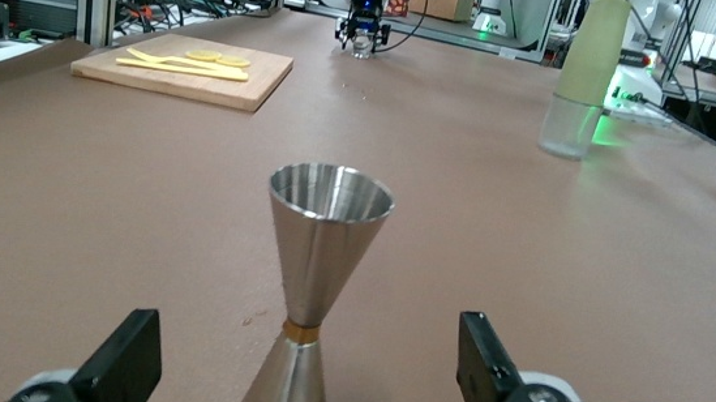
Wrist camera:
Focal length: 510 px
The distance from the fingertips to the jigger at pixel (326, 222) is 3.2 cm.
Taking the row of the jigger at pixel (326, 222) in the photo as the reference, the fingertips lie below it.
